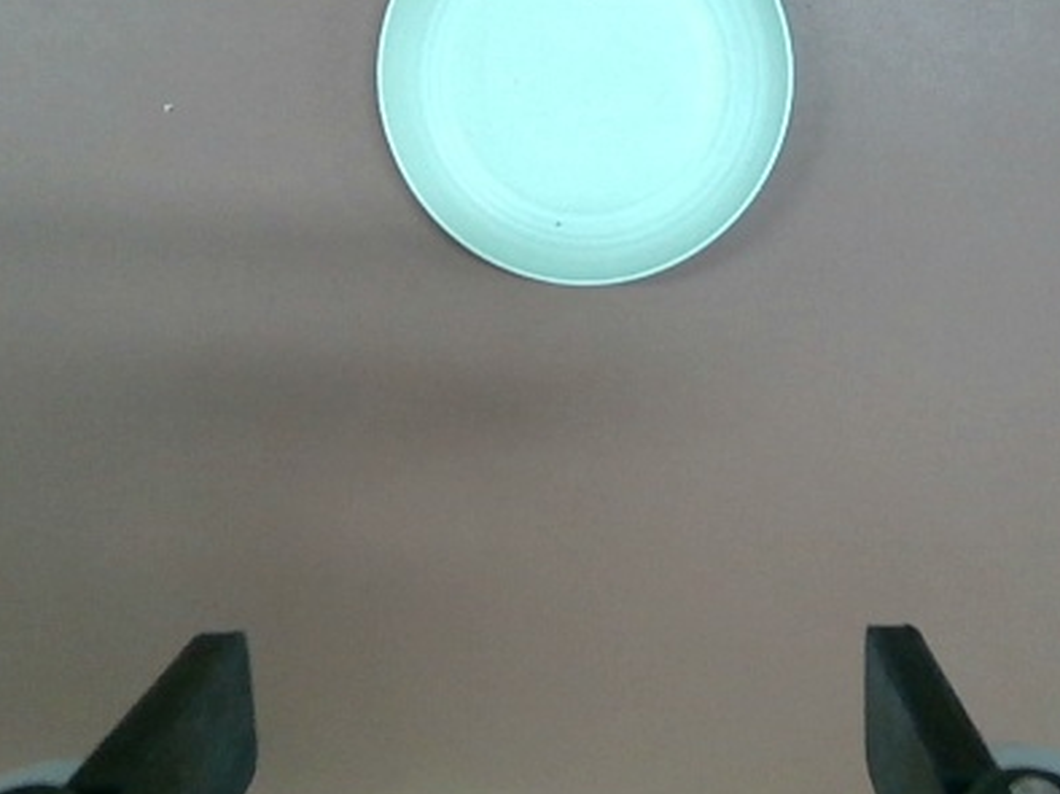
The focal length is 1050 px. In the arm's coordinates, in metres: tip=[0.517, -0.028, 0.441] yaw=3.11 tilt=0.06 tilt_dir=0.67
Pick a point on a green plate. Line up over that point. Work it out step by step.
Green plate: pixel (587, 74)
Where the gripper would land: (635, 261)
Offset right in the image: about -0.025 m
Offset up in the image: about 0.103 m
Image right, in the arm's axes = (cos(yaw), sin(yaw)) = (cos(3.11), sin(3.11)) = (-1.000, 0.032)
Image up, in the arm's axes = (-sin(yaw), cos(yaw)) = (-0.032, -1.000)
Move = offset right * image right + offset up * image up = -0.025 * (-1.000, 0.032) + 0.103 * (-0.032, -1.000) = (0.022, -0.104) m
Goal = tip + move = (0.517, -0.028) + (0.022, -0.104) = (0.539, -0.132) m
Distance to move = sqrt(0.022^2 + (-0.104)^2) = 0.106 m
Already lined up (within 0.02 m)? 0.106 >= 0.02, so no
